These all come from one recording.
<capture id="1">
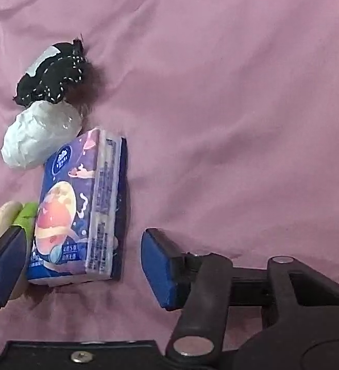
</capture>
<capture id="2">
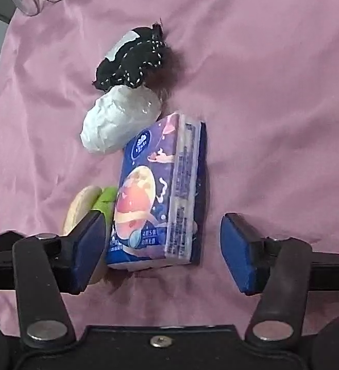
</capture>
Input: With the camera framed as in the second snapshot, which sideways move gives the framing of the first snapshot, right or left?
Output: Right
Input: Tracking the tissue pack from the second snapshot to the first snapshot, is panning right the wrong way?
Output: Yes
